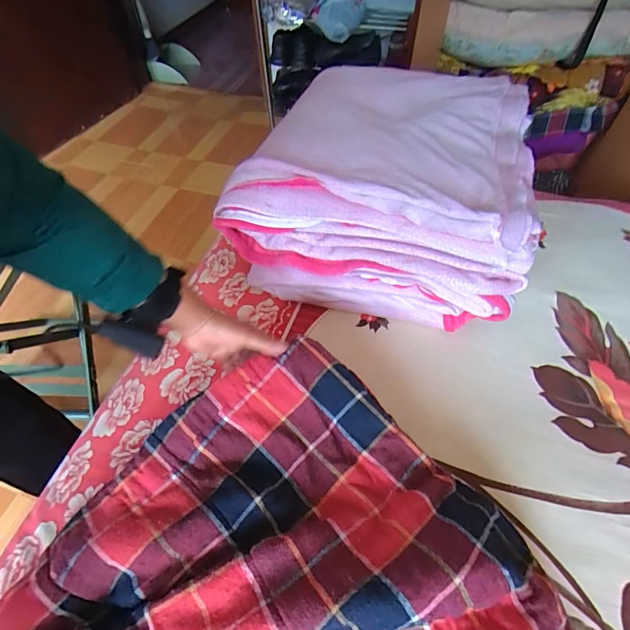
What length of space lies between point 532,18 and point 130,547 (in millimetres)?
1489

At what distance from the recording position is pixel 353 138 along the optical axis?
552 mm

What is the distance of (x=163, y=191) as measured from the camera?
1575mm

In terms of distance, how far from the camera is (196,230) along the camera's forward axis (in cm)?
161.5

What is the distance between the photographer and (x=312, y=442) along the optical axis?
1.502ft

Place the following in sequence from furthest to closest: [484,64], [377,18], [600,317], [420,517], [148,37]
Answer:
1. [148,37]
2. [377,18]
3. [484,64]
4. [600,317]
5. [420,517]

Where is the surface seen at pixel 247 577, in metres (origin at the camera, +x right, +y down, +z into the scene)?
(-0.064, 0.252, 0.354)

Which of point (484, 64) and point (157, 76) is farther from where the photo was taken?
point (157, 76)

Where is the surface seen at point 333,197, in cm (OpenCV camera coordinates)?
(2.5, -16.0, 50.3)

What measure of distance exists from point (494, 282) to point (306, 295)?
0.946 feet

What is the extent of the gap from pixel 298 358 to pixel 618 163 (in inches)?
56.20

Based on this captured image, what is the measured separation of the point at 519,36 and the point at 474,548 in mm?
1335

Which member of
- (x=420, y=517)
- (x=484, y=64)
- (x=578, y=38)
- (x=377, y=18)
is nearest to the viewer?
(x=420, y=517)

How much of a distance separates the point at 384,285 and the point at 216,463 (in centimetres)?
33.9

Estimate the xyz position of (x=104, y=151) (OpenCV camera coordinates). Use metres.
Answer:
(-0.951, -0.742, 1.670)

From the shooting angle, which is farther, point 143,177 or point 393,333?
point 143,177

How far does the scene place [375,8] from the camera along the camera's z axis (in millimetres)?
1247

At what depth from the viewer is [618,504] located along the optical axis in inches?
18.22

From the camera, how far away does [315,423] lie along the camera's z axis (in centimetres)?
45.7

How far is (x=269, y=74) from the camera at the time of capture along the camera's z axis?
146.5cm

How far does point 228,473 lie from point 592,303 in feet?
2.16

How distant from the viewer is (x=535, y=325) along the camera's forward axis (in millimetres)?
613

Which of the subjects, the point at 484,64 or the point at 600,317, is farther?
the point at 484,64
